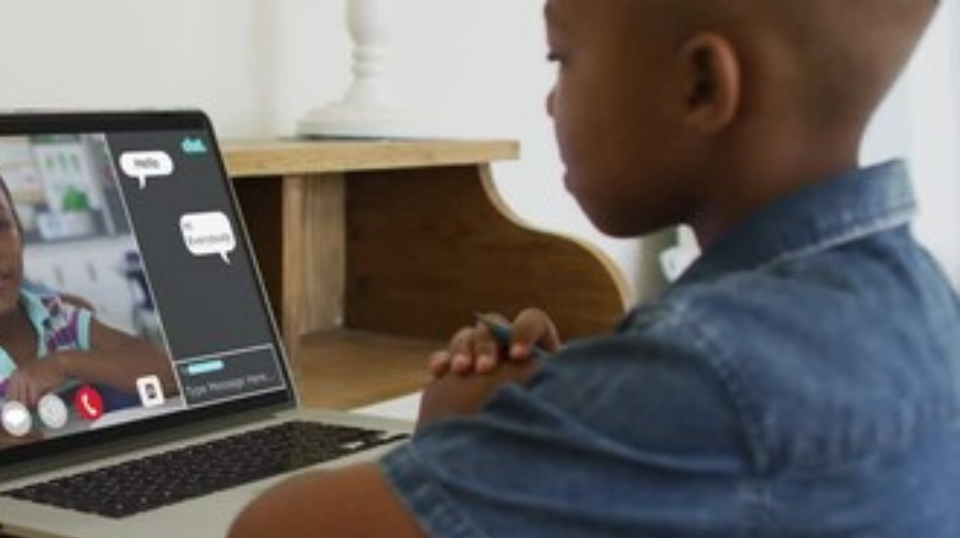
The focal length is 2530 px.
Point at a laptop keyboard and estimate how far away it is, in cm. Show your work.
Pixel: (202, 469)
Endpoints: (4, 495), (405, 434)
Apparent size = sqrt((405 - 4)**2 + (495 - 434)**2) = 406 px
True size ~ 26.3 cm
Depth = focal length * true size / apparent size = 2530 * 26.3 / 406 = 163.9 cm
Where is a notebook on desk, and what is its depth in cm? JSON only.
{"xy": [65, 327], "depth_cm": 174.3}
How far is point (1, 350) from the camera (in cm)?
168.6
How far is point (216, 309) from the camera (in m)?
1.863
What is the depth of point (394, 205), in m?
2.361
